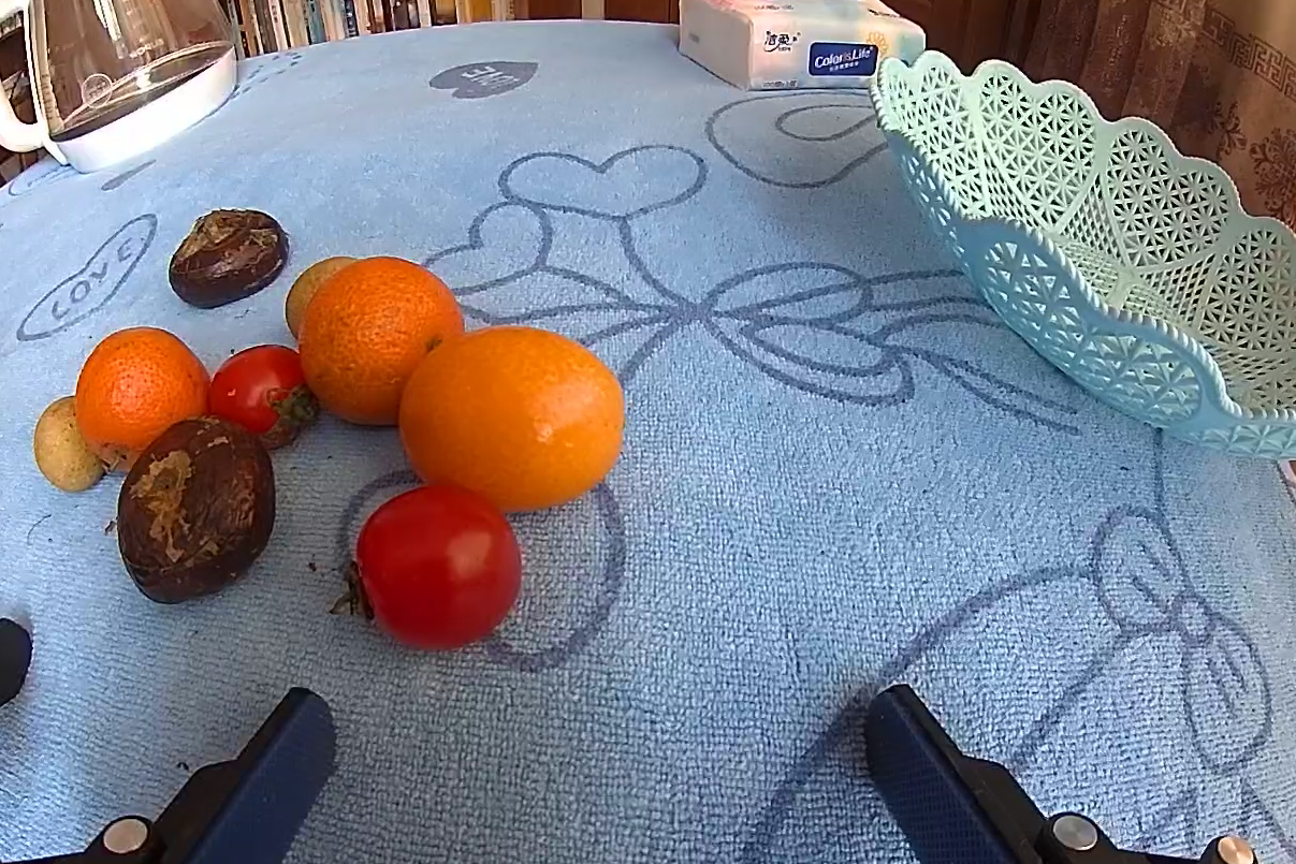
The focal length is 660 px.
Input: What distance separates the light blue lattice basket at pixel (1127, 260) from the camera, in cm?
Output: 19.9 cm
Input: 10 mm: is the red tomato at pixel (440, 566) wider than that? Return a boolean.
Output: true
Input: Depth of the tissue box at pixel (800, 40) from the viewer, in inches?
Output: 10.8 in
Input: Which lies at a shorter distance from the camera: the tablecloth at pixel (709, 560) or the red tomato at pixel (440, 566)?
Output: the red tomato
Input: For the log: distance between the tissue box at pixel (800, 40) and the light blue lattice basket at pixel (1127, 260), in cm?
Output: 20.1 cm
